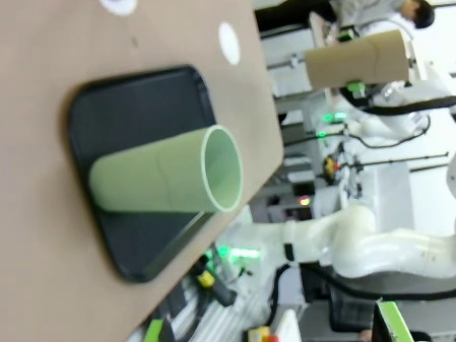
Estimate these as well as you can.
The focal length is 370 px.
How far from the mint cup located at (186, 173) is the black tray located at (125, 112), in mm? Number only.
190

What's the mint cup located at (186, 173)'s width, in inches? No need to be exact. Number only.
3

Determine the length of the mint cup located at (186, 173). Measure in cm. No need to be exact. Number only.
17

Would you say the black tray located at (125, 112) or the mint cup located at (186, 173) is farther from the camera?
black tray

